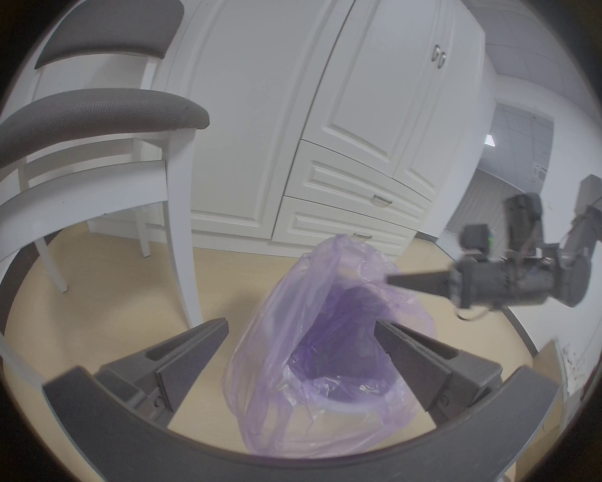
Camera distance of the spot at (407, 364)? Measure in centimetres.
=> 5.8cm
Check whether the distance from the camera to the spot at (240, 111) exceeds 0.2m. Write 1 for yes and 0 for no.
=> 1
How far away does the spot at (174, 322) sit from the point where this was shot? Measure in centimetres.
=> 31.5cm
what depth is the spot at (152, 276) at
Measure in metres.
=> 0.384m
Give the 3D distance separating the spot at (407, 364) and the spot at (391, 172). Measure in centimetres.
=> 67.4cm
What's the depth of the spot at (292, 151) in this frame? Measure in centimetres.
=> 44.1cm
